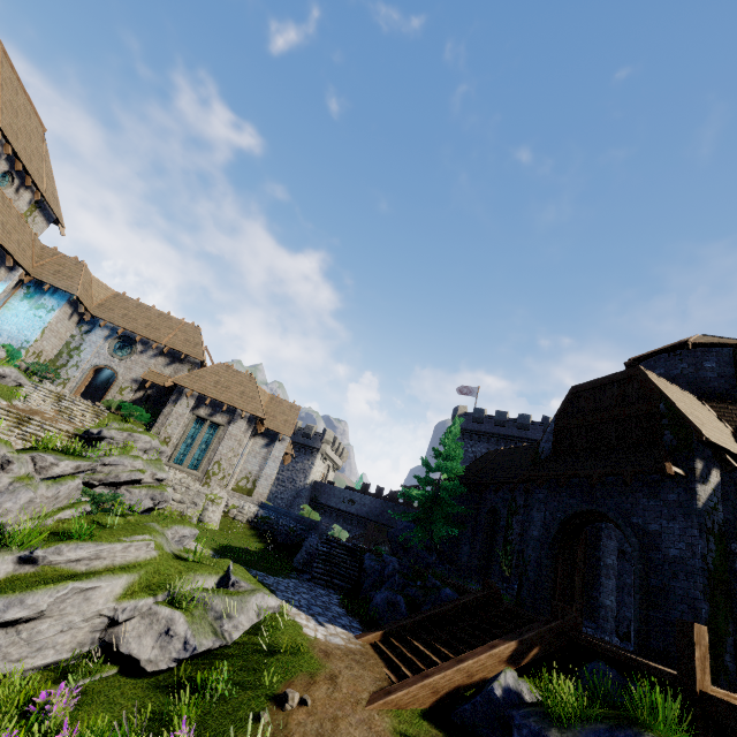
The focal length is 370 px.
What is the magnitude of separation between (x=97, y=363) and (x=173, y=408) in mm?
7586

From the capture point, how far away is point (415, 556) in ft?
71.8

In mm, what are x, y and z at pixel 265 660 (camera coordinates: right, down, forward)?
(-2228, 6310, 7965)

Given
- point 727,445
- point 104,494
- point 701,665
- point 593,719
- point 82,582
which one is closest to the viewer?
point 593,719

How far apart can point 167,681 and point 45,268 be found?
29.1 meters

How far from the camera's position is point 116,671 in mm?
7855

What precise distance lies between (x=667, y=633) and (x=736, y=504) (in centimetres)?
443

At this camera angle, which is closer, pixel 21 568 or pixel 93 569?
pixel 21 568

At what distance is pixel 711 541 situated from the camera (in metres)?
9.74

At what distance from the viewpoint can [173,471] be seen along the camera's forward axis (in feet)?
79.9

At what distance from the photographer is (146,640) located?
8117 millimetres

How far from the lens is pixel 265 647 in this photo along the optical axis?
26.3 ft

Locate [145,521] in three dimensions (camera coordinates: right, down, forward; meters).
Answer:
(-7.25, 4.96, 11.98)

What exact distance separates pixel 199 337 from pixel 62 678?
27.0 metres

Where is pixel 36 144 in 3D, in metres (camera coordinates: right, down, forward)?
(-24.14, -16.28, 26.78)

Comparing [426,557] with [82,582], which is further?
[426,557]

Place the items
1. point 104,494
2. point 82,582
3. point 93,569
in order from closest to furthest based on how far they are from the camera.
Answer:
point 82,582
point 93,569
point 104,494

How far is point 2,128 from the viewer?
871 inches

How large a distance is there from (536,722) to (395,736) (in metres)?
2.56

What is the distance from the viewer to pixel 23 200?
1019 inches

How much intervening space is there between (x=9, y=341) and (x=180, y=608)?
25020 millimetres

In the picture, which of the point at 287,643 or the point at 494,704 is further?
the point at 287,643

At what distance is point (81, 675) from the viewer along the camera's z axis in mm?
7414
